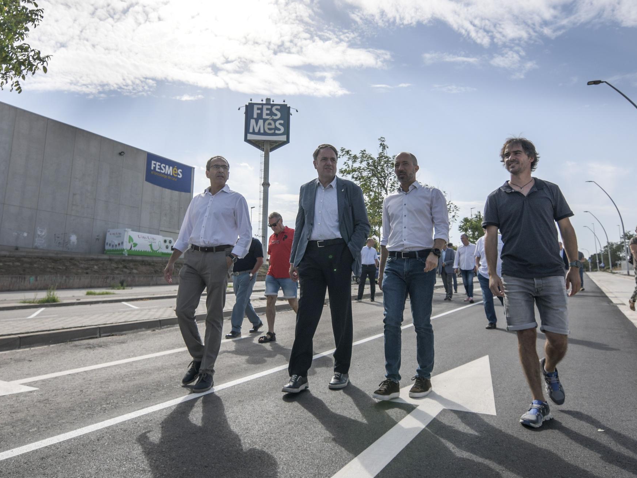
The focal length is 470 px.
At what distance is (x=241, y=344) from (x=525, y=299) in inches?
164

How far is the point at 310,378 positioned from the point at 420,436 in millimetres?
1665

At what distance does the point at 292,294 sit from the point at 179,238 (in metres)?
2.77

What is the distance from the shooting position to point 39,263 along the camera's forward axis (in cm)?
2866

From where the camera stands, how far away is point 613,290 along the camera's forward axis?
69.0ft

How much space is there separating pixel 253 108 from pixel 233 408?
184ft

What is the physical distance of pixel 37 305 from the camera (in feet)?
42.5

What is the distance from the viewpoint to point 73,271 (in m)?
29.6

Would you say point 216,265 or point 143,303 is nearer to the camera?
point 216,265

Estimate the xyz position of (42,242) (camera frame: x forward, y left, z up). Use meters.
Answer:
(37.40, 21.91, -0.27)

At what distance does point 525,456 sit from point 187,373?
2.84 meters

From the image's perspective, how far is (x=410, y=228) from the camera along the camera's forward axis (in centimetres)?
410

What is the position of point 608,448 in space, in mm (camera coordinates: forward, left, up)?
(2749, -1676, -1208)

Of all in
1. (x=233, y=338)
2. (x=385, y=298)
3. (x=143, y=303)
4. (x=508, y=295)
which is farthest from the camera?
(x=143, y=303)

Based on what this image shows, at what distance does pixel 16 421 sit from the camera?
3176mm

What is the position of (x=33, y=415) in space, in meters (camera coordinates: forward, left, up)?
(3.30, 2.00, -1.23)

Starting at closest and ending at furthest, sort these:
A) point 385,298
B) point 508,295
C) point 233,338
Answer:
point 508,295 → point 385,298 → point 233,338

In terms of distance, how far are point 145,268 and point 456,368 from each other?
3533cm

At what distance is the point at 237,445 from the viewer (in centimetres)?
274

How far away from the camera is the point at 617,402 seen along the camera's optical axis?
3.71 m

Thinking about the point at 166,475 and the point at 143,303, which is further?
the point at 143,303

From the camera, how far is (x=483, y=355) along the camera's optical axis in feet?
18.4

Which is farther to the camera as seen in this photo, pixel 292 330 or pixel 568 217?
pixel 292 330
